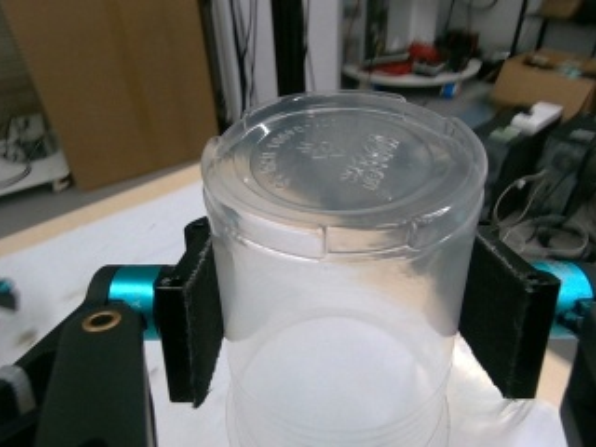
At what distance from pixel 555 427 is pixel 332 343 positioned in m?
0.35

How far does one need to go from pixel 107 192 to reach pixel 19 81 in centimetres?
80.4

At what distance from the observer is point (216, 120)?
206.3 centimetres

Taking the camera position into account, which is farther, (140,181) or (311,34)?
(311,34)

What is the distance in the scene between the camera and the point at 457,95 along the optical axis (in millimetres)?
2698

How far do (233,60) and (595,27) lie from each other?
2233 mm

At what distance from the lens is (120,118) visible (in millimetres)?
1805

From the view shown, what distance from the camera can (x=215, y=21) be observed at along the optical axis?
1845 mm

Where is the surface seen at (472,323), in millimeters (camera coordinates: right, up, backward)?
(38, -22, -89)

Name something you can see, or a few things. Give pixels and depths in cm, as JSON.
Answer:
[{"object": "top cup", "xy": [345, 270], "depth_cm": 6.9}]

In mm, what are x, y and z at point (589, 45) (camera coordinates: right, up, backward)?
(1835, 1120, -2545)

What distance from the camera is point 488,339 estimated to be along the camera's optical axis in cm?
8.4

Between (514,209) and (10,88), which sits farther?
(10,88)

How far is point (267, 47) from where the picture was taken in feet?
6.40

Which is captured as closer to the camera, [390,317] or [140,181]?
[390,317]

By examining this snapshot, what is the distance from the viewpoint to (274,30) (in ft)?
4.43

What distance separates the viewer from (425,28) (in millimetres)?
2869

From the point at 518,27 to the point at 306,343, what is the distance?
3352 millimetres
